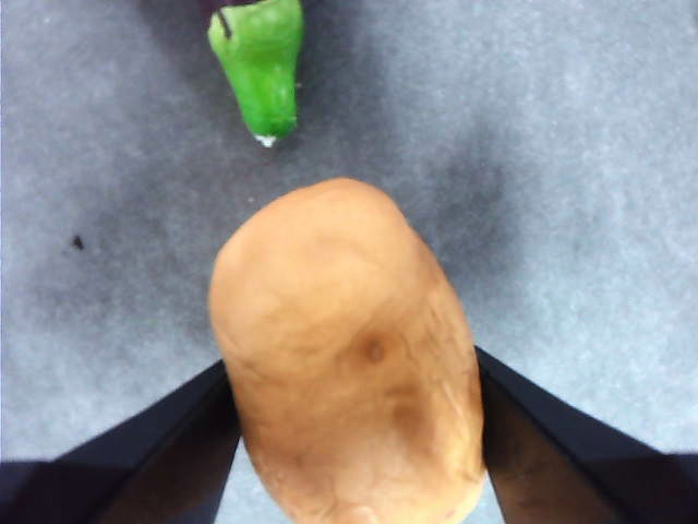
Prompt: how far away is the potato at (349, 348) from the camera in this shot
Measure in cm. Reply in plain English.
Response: Its depth is about 9.5 cm.

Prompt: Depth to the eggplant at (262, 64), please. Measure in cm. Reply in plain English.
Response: It's about 11.6 cm away.

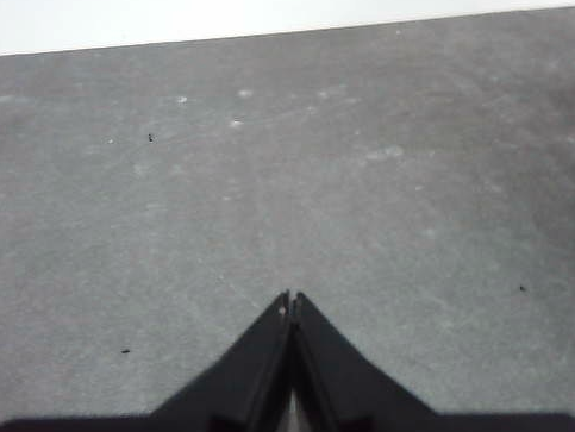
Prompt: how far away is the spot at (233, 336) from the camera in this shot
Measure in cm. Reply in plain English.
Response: Its depth is about 28.5 cm.

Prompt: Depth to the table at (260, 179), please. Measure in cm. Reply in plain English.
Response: It's about 41.7 cm away.

